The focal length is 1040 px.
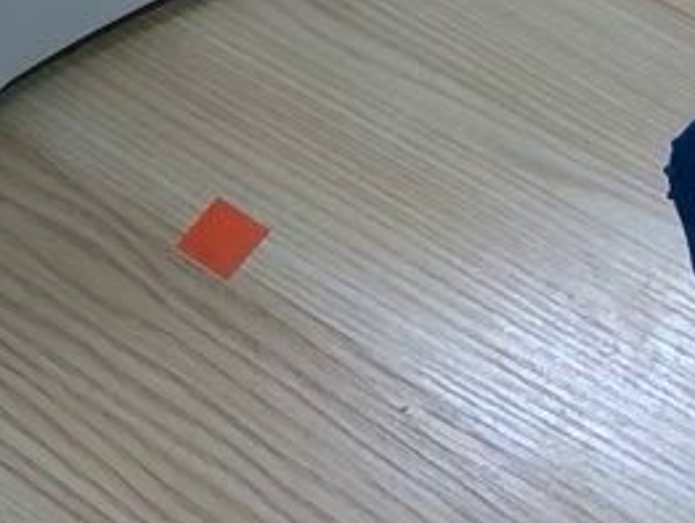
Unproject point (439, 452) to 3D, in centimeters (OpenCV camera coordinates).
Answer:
(2.4, 5.0, 28.7)

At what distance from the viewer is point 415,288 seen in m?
0.305

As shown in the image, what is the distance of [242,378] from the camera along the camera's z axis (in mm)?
291

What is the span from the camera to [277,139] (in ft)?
1.050

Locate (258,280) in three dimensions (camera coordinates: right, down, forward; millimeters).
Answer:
(-25, 5, 302)

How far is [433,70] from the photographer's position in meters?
0.335

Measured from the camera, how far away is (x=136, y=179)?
311 mm

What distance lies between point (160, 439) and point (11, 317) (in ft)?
0.178

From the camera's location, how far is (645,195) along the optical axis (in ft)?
1.062

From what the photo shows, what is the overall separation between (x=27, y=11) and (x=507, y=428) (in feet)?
0.572

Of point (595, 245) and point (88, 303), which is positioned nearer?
point (88, 303)

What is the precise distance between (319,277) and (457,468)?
6.5 centimetres

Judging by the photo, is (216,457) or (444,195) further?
(444,195)

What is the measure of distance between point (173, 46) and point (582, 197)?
0.138 meters

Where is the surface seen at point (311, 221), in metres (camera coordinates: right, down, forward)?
(-0.011, -0.012, 0.311)

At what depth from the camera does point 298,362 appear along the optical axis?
294mm

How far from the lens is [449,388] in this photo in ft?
0.967

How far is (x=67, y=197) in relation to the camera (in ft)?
1.007

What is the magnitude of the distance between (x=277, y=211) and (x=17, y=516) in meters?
0.108

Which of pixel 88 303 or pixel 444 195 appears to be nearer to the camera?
pixel 88 303

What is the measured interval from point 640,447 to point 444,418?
0.054 meters
